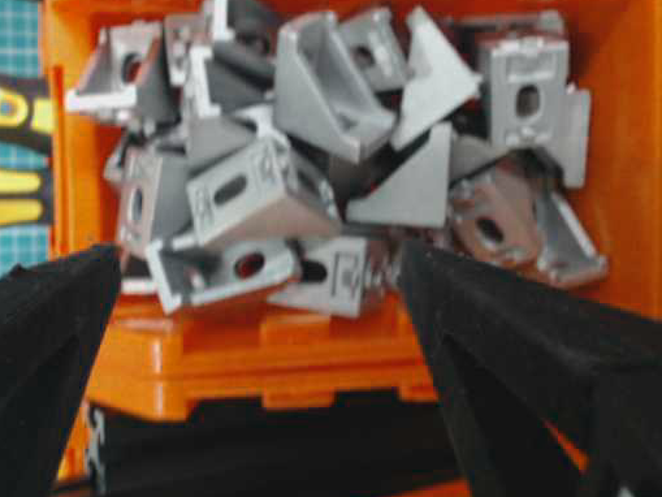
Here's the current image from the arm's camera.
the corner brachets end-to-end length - 1.5 inches
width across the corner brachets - 1.0 inches
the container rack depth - 8.1 inches
